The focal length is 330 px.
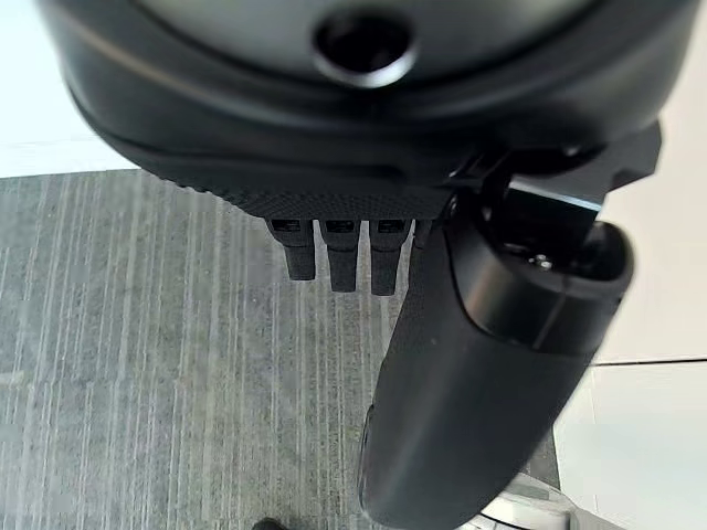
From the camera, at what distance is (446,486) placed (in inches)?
3.02

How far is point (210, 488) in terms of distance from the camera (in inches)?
20.79

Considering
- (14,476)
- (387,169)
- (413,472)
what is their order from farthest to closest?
(14,476)
(413,472)
(387,169)

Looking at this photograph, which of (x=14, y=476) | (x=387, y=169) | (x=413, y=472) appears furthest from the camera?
(x=14, y=476)

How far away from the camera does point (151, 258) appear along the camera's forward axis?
1.931ft

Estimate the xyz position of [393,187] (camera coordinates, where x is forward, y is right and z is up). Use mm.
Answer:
(63, 4, 18)

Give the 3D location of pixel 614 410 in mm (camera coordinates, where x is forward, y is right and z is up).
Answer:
(396, 291, -155)

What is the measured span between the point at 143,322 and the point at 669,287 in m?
0.725

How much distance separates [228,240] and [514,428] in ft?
1.998

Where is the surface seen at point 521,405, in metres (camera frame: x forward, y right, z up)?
(0.061, 0.028, -0.023)

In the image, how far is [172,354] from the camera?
1.840 feet

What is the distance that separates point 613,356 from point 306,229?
427 mm

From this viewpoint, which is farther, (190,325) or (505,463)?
(190,325)

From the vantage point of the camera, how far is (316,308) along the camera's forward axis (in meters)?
0.576

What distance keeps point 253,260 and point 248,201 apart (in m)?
0.543

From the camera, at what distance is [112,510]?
0.523 meters

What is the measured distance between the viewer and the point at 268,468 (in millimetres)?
534

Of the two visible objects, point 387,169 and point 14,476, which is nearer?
point 387,169

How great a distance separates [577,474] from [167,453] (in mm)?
624

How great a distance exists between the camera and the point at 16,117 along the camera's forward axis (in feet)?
1.616

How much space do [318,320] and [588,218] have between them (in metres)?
0.541

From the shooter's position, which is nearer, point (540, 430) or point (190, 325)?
point (540, 430)

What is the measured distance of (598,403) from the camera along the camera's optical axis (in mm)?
426
